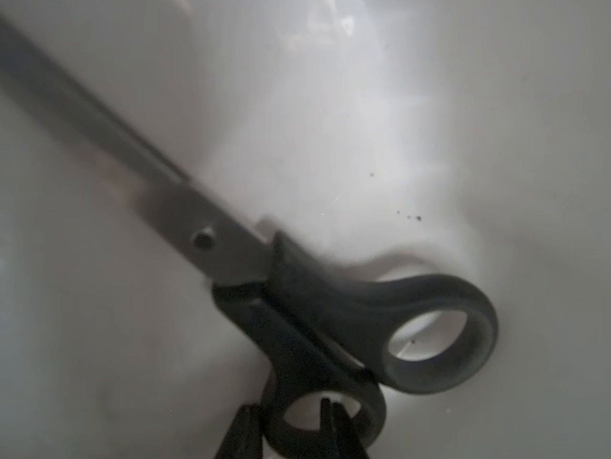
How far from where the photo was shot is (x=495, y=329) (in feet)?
0.326

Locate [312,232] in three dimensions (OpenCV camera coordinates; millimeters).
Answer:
(1, 1, 89)

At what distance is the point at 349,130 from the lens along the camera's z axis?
2.89 inches

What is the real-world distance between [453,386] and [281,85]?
9.7cm

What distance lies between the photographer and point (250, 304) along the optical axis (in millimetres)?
87

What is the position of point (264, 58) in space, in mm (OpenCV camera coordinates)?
(-7, -28, 62)

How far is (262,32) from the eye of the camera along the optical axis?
0.191ft

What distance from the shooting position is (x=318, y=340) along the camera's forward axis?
9.6 cm

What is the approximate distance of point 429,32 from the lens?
0.060 metres

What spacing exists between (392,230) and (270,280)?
33mm

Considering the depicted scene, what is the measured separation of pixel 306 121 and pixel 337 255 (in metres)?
0.035

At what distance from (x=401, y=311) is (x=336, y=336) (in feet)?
0.059

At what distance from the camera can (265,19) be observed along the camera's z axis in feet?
0.186

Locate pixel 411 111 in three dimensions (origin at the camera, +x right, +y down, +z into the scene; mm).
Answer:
(21, -22, 70)

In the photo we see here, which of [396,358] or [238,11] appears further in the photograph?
[396,358]

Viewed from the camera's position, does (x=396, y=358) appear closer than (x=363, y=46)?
No

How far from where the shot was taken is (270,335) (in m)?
0.090

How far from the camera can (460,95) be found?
67 millimetres

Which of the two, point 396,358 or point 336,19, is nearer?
point 336,19
